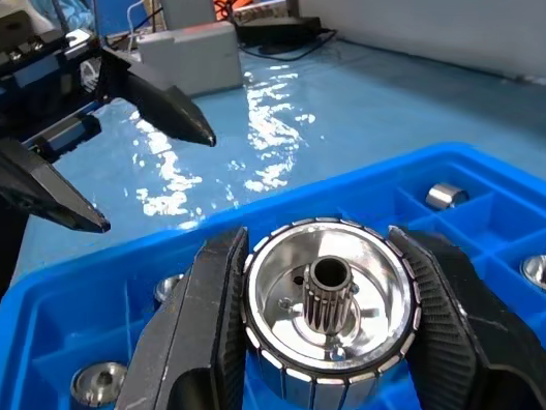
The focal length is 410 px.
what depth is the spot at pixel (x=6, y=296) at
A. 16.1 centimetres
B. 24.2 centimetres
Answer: B
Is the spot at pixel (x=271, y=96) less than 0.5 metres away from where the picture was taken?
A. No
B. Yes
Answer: A
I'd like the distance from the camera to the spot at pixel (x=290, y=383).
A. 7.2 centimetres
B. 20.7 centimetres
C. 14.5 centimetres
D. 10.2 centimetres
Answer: A
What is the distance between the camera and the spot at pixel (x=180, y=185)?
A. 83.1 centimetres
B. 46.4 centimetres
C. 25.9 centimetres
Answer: B
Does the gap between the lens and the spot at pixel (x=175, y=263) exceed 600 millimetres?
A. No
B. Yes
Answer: A
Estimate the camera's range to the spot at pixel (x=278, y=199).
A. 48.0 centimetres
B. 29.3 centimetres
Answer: B
